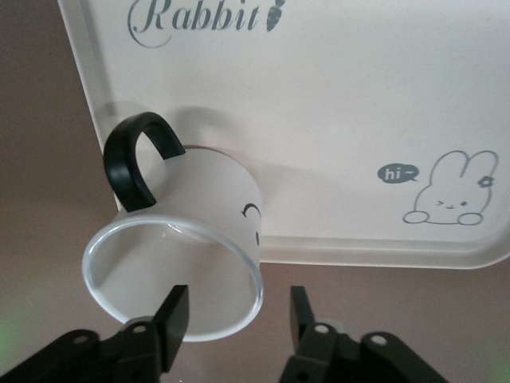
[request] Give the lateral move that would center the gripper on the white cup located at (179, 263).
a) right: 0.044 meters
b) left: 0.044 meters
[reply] b)
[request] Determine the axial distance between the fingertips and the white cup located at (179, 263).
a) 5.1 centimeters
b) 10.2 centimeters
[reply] a)
